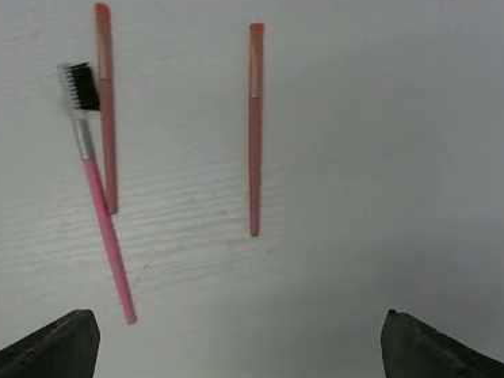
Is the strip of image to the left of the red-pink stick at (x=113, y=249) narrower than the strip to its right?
yes
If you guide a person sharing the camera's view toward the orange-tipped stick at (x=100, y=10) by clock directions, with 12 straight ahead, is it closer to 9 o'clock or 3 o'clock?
9 o'clock
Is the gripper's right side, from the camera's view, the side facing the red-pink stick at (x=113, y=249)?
no
